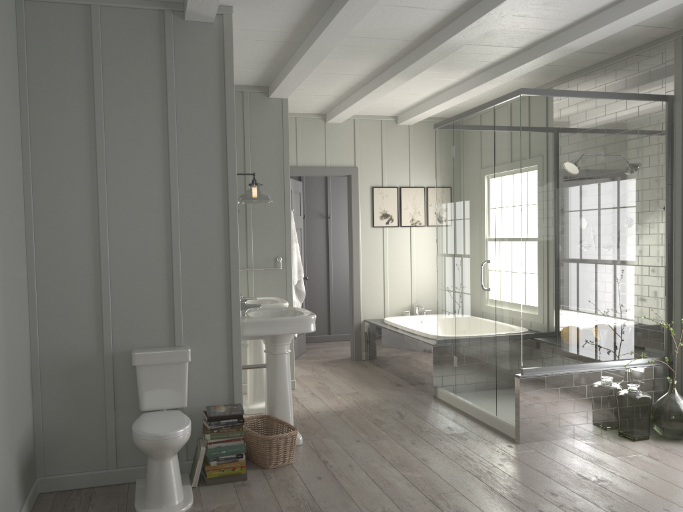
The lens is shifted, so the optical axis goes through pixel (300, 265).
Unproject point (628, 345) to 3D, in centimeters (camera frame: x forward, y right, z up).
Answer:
(417, 232, -57)

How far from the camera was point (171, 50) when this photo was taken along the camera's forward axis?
340cm

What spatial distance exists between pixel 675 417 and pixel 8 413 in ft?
13.1

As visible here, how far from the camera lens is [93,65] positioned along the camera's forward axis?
3.30 m

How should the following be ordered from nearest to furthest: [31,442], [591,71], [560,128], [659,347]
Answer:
[31,442]
[560,128]
[659,347]
[591,71]

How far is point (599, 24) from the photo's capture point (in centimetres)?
371

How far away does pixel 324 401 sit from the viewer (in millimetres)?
5086

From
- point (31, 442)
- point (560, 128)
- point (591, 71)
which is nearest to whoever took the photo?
point (31, 442)

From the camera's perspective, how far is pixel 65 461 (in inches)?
132

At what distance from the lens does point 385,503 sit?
311 cm

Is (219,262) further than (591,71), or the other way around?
(591,71)

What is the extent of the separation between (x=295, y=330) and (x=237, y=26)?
6.57 ft

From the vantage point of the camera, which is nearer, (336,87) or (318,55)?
(318,55)

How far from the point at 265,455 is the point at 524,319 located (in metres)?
1.94

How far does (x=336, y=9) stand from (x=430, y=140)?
370 centimetres

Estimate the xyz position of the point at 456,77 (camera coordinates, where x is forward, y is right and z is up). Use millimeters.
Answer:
(5136, 1364, 1641)

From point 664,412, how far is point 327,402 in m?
2.47

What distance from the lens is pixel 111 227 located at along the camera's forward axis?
11.1ft

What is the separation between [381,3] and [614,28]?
5.00ft

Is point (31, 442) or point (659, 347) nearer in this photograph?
point (31, 442)

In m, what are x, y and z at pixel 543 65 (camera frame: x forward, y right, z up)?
(4.49, 1.85, 1.53)

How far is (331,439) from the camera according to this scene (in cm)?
410

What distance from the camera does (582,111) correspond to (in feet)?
13.1
